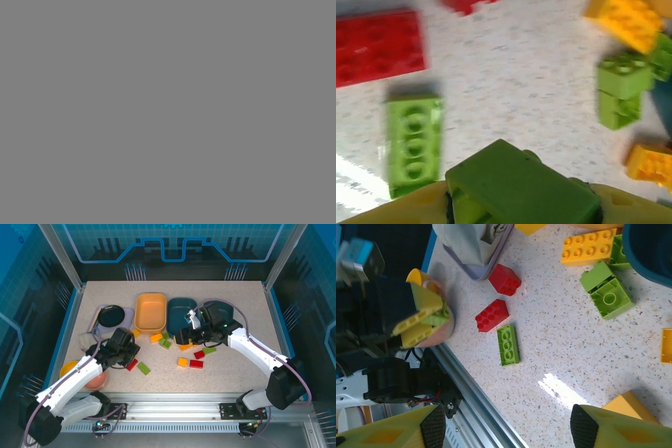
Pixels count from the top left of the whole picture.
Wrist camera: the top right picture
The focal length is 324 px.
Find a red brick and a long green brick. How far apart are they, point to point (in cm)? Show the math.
Red brick: at (348, 52), depth ≈ 15.2 cm
Long green brick: at (413, 137), depth ≈ 18.9 cm
Gap in the image plane ≈ 5.0 cm
Depth gap = 18.9 − 15.2 = 3.7 cm
Total distance = √(gap in the image plane² + depth gap²) = √(5.0² + 3.7²) = 6.2 cm
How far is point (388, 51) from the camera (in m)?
0.161
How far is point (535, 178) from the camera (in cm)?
7.8
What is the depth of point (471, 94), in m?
0.214
